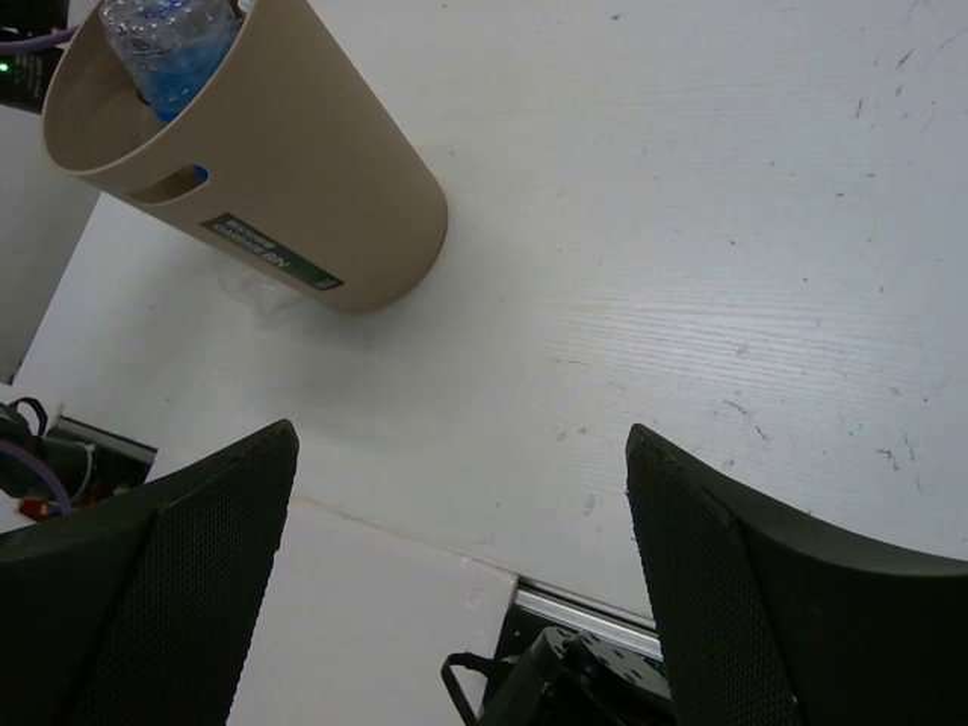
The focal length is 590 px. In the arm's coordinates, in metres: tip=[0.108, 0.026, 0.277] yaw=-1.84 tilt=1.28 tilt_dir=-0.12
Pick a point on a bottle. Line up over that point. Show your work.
Bottle: pixel (170, 44)
Going straight down, the gripper lands at: (656, 532)
Gap right in the picture ~ -0.174 m
Gap up in the picture ~ 0.225 m
Picture right, in the arm's axes = (cos(yaw), sin(yaw)) = (cos(-1.84), sin(-1.84)) = (-0.266, -0.964)
Picture up, in the arm's axes = (-sin(yaw), cos(yaw)) = (0.964, -0.266)
Move = gap right * picture right + gap up * picture up = -0.174 * (-0.266, -0.964) + 0.225 * (0.964, -0.266) = (0.263, 0.108) m
Goal = tip + move = (0.108, 0.026) + (0.263, 0.108) = (0.371, 0.134) m
Distance to move = sqrt(0.263**2 + 0.108**2) = 0.284 m
Lined up before the move (within 0.02 m)? 0.284 >= 0.02, so no
